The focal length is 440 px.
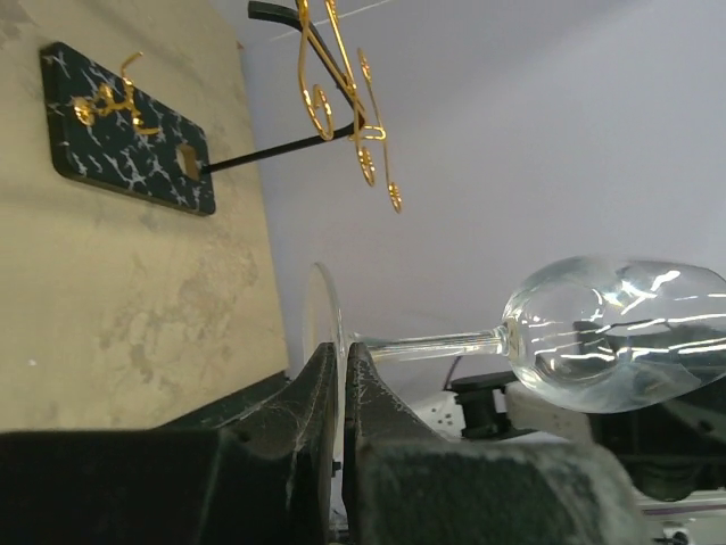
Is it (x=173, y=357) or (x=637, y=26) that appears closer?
(x=173, y=357)

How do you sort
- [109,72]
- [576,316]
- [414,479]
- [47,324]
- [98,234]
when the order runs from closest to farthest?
[414,479] < [576,316] < [47,324] < [98,234] < [109,72]

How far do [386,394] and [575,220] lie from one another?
81.0 centimetres

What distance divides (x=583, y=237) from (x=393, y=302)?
371 mm

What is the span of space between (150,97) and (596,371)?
0.613 m

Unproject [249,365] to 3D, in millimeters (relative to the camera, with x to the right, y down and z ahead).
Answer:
(-188, 155, 733)

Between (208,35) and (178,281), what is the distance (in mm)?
496

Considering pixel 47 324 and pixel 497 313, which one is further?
pixel 497 313

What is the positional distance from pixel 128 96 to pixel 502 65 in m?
0.665

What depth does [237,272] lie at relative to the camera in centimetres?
75.2

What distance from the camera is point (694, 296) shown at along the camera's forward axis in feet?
0.584

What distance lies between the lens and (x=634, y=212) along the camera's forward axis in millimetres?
777

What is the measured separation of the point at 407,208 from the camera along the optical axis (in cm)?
87.3

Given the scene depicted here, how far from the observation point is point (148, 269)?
0.541 meters

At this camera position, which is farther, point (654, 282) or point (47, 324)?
point (47, 324)

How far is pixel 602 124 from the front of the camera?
0.797m

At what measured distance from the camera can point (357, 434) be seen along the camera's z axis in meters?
0.075

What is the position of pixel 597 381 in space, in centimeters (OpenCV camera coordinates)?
(9.0, 4.2, 16.7)

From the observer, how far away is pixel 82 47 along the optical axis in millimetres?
503

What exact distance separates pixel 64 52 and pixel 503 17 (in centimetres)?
75.1

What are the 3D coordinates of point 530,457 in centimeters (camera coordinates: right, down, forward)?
(1.2, 1.3, 3.2)

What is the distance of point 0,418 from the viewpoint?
1.138 feet

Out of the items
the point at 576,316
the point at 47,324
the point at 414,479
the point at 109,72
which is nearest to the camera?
the point at 414,479
